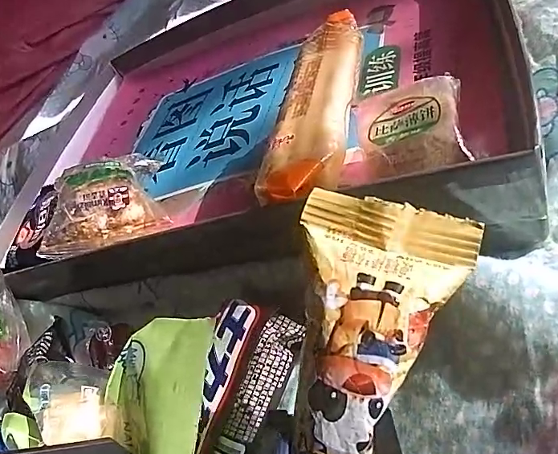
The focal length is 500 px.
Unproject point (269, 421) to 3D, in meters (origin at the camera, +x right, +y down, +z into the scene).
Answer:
(-0.003, 0.044, 0.107)

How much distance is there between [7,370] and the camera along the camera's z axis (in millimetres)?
213

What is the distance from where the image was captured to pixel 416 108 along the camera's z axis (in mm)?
156

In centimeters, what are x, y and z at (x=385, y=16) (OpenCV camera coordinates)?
(5.8, -12.4, 26.5)

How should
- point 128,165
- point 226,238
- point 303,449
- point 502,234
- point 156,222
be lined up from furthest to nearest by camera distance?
point 128,165 > point 156,222 > point 226,238 > point 502,234 > point 303,449

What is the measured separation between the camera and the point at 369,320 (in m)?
0.095

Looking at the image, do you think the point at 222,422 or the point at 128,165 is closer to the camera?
the point at 222,422

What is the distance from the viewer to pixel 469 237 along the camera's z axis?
9.9cm

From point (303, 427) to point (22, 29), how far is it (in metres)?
0.772

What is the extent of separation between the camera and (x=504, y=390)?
0.112m

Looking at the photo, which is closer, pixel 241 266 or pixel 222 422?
pixel 222 422

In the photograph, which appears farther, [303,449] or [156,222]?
[156,222]

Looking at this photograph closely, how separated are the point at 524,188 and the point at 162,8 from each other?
21.47 inches

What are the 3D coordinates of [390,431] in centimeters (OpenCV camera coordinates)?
(2.4, 4.5, 10.0)

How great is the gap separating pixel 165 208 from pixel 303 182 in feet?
0.389

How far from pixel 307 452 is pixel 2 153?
43.7cm

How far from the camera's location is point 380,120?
164 mm

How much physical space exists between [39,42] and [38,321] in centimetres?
59.4

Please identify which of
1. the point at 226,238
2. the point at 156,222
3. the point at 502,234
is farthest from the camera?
the point at 156,222

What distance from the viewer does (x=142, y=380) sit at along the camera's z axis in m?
0.129

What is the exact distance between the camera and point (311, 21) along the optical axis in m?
0.306

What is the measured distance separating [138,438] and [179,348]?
2.9 cm

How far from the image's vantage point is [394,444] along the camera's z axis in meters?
0.094
